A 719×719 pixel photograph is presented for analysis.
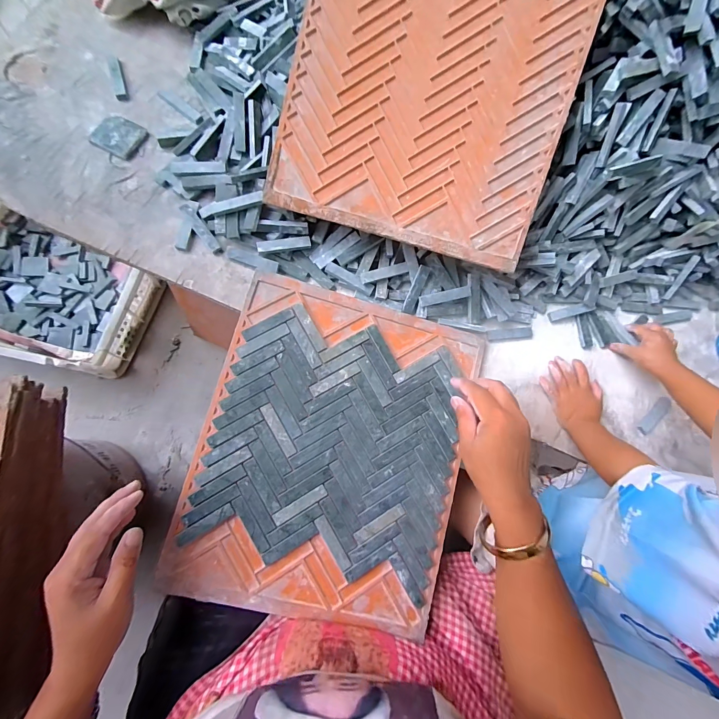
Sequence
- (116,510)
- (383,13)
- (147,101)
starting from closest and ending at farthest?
(116,510) → (383,13) → (147,101)

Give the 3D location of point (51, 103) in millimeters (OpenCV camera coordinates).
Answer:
(-356, -296, 389)

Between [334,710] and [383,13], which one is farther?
[383,13]

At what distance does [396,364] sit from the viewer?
41.3cm

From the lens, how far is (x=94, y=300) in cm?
72.6

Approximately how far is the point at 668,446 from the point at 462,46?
0.546 meters

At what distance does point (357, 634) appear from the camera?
0.348 meters

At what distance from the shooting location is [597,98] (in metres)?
0.381

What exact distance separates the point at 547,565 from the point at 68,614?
0.386 m

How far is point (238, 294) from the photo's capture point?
0.403 meters

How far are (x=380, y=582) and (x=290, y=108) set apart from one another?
53.0cm

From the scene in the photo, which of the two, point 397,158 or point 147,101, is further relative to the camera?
point 147,101

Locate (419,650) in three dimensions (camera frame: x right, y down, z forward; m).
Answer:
(0.063, 0.309, 0.356)

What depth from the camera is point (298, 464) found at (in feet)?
1.256

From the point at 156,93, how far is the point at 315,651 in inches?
25.95

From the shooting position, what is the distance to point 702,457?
1.479 feet

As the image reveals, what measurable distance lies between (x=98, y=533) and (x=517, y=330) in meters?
0.499

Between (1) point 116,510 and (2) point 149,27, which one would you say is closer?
(1) point 116,510

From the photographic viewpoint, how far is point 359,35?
13.85 inches

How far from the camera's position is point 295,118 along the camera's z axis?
364mm

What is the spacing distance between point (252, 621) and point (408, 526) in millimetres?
189

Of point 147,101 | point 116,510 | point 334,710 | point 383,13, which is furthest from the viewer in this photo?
point 147,101

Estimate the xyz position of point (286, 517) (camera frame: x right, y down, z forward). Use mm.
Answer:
(-81, 175, 372)
